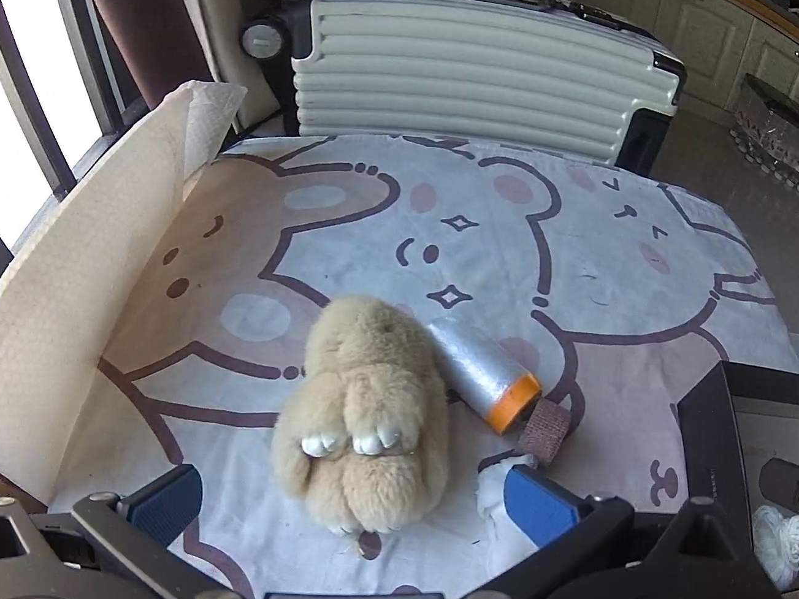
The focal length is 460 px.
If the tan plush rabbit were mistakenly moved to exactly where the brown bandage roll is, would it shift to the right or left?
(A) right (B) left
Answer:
(A)
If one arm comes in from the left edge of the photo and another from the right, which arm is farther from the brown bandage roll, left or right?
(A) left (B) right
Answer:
(A)
